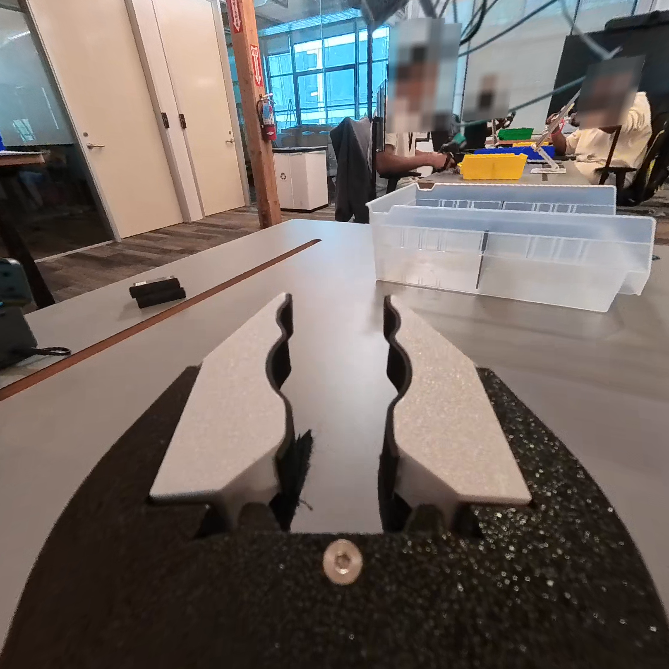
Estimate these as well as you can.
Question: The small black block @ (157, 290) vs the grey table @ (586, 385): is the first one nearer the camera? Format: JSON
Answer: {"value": false}

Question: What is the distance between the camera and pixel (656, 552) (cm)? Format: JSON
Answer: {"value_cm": 15.5}

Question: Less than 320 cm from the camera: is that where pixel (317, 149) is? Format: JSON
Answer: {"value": false}

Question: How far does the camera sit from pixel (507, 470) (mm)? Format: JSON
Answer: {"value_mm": 67}

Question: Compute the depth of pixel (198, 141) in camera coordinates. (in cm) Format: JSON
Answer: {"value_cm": 425.0}

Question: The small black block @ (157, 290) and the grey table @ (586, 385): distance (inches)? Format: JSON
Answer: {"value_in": 18.1}

